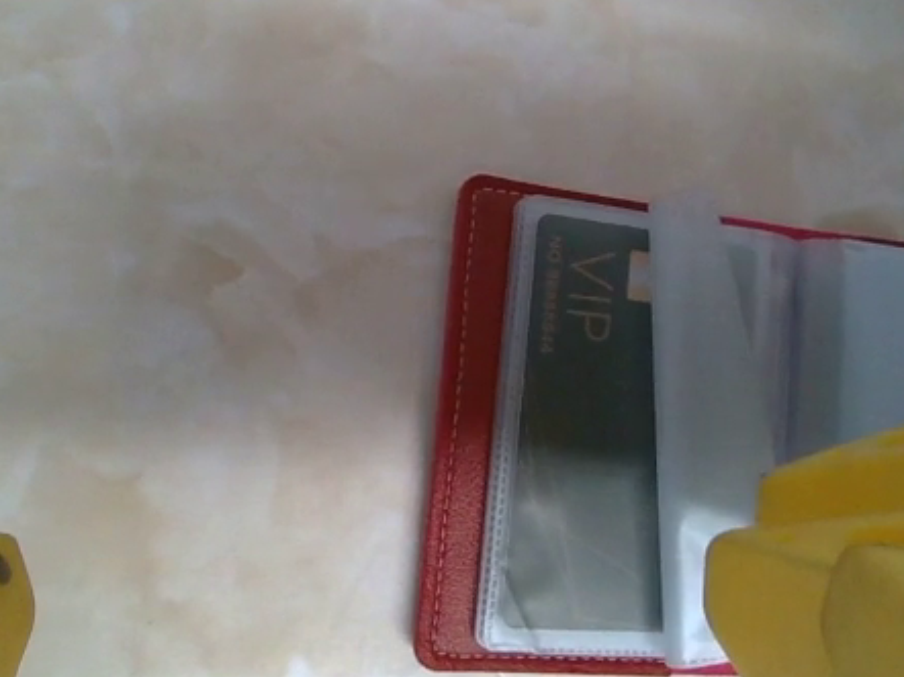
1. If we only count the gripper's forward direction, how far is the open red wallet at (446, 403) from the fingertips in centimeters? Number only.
7.6
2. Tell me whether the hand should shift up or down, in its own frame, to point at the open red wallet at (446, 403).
down
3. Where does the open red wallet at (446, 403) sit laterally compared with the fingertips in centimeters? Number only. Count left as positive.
-0.4
